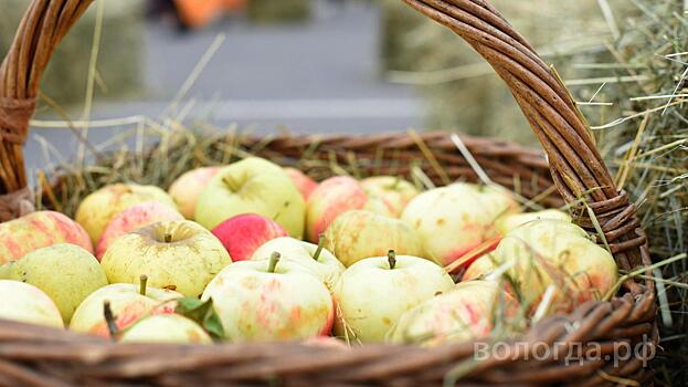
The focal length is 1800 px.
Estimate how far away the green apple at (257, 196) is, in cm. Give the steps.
Endpoints: (194, 206), (306, 206)
Physical span: about 6.6 cm
Span in pixels = 306 - 194 = 112 px
Distance = focal length * physical span / span in pixels = 1800 * 6.6 / 112 = 106.1 cm
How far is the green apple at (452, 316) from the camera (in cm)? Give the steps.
Endpoints: (389, 332), (518, 309)
Physical span: about 6.1 cm
Span in pixels = sqrt((518 - 389)^2 + (332 - 309)^2) = 131 px
Distance = focal length * physical span / span in pixels = 1800 * 6.1 / 131 = 83.8 cm
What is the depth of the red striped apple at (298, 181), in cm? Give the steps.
Endpoints: (284, 167), (307, 199)
Physical span: about 2.5 cm
Span in pixels = sqrt((307 - 284)^2 + (199 - 167)^2) = 39 px
Distance = focal length * physical span / span in pixels = 1800 * 2.5 / 39 = 115.4 cm
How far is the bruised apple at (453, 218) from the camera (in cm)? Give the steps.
Endpoints: (421, 247), (510, 192)
Physical span: about 6.1 cm
Span in pixels = sqrt((510 - 421)^2 + (247 - 192)^2) = 105 px
Distance = focal length * physical span / span in pixels = 1800 * 6.1 / 105 = 104.6 cm
